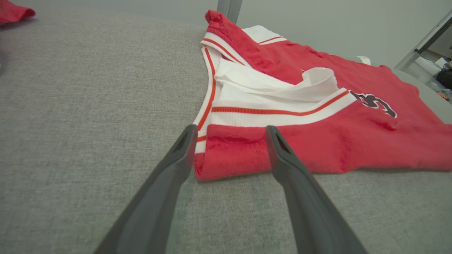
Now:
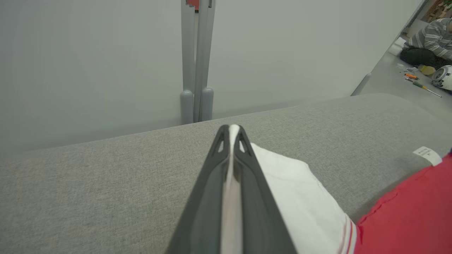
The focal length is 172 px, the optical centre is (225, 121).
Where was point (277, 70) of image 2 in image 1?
[297, 34]
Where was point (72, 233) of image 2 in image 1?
[121, 25]
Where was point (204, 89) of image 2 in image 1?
hidden
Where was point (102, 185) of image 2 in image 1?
[143, 18]
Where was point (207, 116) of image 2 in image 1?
hidden
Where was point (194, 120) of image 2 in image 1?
hidden
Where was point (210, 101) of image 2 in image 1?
hidden
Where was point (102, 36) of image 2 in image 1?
out of view
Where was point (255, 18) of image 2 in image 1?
out of view
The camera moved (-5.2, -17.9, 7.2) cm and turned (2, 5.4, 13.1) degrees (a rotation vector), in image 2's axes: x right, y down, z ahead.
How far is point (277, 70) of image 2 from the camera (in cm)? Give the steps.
Match in image 1: (297, 34)
Lens distortion: small
With the camera's turn undone = (297, 34) rotated by (-2, -5.4, -13.1) degrees = (258, 32)
Parallax in y = 32 - 70 = -38 px
Pixels from centre = 32 - 121 = -89 px
Depth = (focal length × move down - pixels from centre × move ahead) / parallax = (172 × (-17.9) - (-89) × 7.2) / (-38) = (-3078.8 - (-640.8)) / (-38) = -2438 / (-38) = 64.2 cm
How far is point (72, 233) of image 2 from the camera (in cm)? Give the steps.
Match in image 1: (121, 25)
Lens distortion: too large to triangulate
Depth by eye ≈ 13.9 cm
